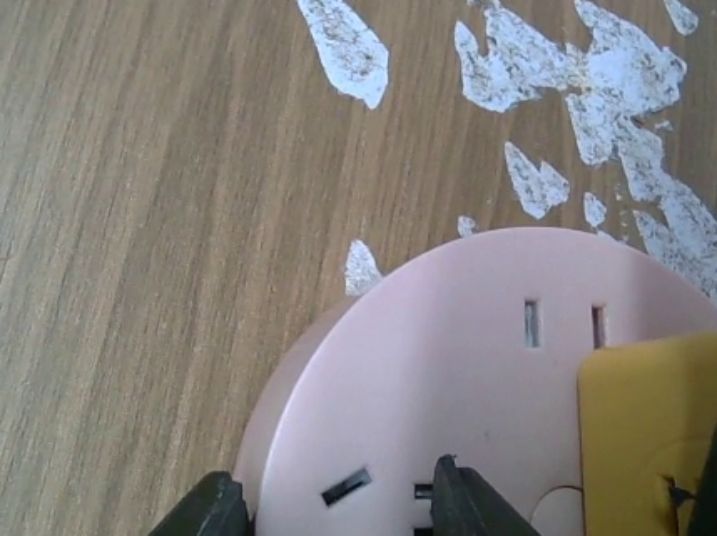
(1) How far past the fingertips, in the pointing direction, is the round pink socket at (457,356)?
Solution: Looks like 12 mm.
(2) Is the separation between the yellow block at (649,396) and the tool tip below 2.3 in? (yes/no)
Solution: Yes
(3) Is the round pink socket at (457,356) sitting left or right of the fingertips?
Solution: From what I can see, right.
